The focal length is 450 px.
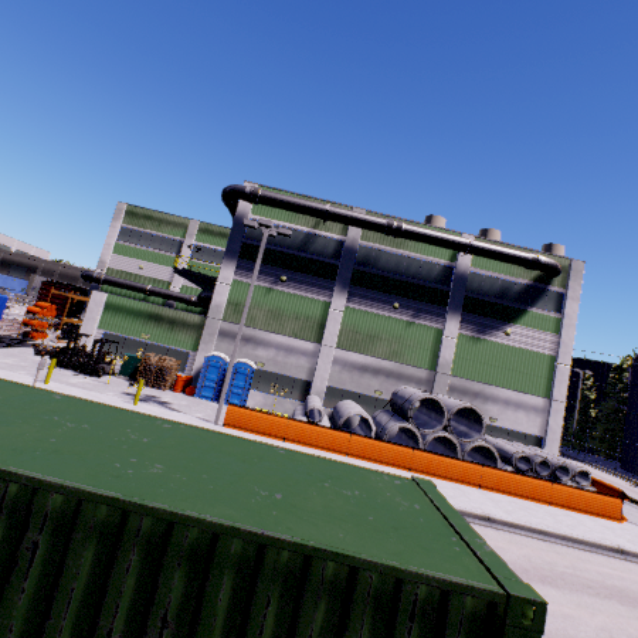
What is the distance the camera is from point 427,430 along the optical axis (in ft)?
82.3

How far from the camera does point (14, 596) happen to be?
2.47 m

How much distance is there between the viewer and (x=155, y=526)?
2535 millimetres

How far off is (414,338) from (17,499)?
30.2 metres

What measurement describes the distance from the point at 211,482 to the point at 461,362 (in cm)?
3041

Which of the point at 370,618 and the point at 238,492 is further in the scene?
the point at 238,492

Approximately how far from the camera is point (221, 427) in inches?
850

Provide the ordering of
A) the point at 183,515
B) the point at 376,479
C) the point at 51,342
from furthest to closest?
the point at 51,342 → the point at 376,479 → the point at 183,515

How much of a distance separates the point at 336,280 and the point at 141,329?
13770mm

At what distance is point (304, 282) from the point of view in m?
31.6

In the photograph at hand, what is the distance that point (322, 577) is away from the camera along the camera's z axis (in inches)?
98.9

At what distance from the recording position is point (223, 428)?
2137 centimetres

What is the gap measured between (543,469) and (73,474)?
27915 millimetres

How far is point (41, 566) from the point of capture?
2509mm

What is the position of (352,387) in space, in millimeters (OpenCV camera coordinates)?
(2256, 4514, 31254)

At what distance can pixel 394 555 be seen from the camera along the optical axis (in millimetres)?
2682

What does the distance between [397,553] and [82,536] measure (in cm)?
170

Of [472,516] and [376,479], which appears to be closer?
[376,479]

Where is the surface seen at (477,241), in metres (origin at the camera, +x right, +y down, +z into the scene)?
(10.77, -5.34, 30.54)

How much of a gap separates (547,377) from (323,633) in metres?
33.2

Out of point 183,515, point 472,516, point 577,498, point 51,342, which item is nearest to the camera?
point 183,515

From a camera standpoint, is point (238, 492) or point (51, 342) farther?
point (51, 342)

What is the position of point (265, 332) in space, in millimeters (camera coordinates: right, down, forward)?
(-3632, 810, 31274)
